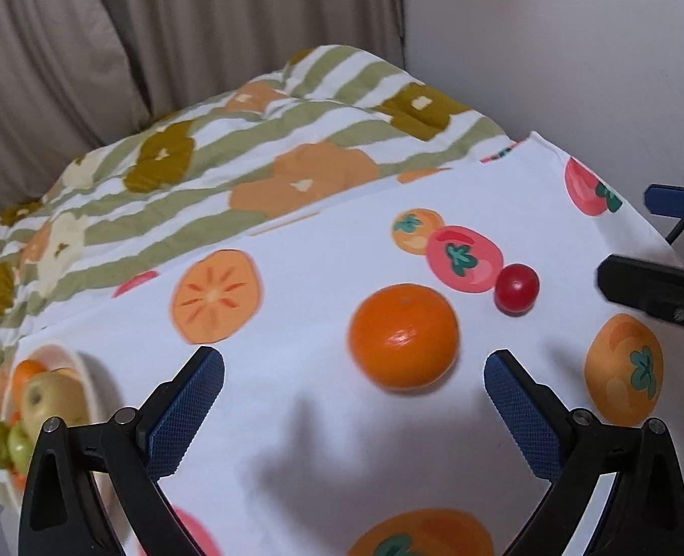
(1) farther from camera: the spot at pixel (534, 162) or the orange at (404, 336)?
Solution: Farther: the spot at pixel (534, 162)
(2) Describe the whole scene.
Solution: An orange citrus fruit and a small round red fruit sit on a white cloth printed with fruit, between the dark jaws of a gripper. A pale bowl of assorted fruit is partly visible at the left. Behind them are a green and white striped floral quilt, a grey-brown curtain and a plain wall.
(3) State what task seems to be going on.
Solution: Picking up fruit, perhaps to sort into a bowl
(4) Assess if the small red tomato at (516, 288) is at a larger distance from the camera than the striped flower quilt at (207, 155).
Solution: no
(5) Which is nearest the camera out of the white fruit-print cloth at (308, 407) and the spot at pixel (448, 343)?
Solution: The spot at pixel (448, 343), by the look of it.
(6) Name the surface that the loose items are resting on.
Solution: A white cloth with a fruit print
